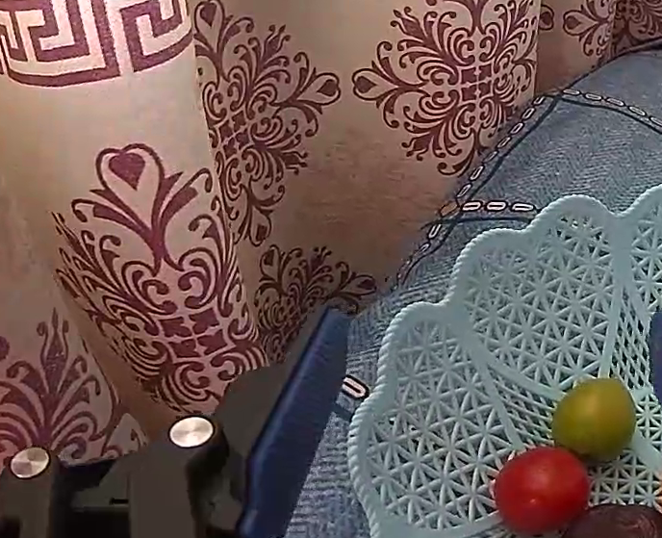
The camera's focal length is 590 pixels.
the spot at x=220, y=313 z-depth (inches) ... 8.2
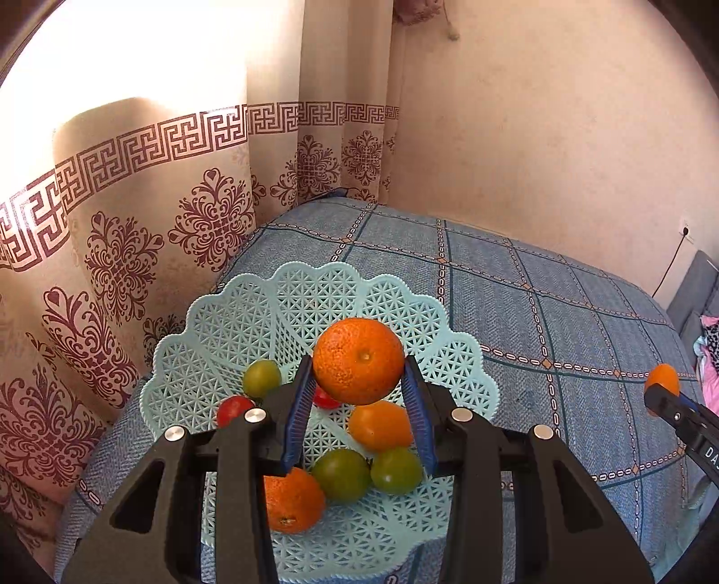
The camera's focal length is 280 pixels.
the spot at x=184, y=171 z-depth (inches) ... 9.6
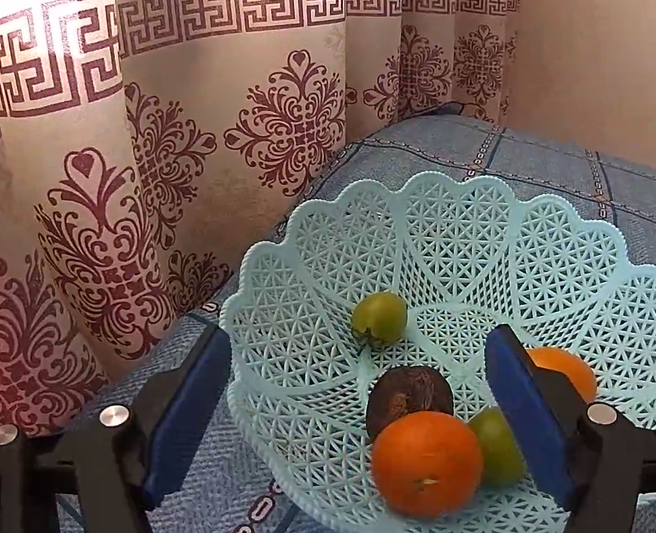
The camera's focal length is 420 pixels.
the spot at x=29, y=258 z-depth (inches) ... 5.5
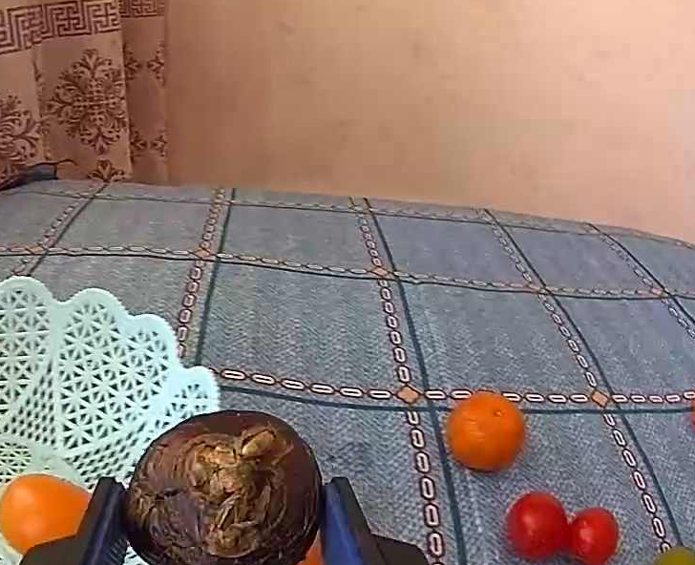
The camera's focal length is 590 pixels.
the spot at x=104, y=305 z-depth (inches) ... 10.2
